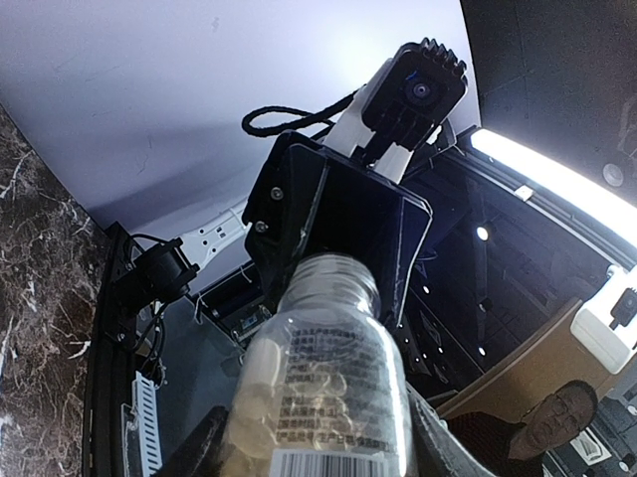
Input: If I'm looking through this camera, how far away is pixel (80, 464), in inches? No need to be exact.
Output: The camera is 9 inches from pixel (80, 464).
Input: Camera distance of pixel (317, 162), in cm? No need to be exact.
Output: It's 16 centimeters away.
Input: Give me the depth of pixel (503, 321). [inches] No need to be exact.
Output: The depth is 163 inches.
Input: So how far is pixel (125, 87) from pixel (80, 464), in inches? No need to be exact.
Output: Approximately 23 inches.
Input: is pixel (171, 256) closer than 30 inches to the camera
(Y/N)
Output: Y
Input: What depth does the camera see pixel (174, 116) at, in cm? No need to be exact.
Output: 59 centimeters, roughly.
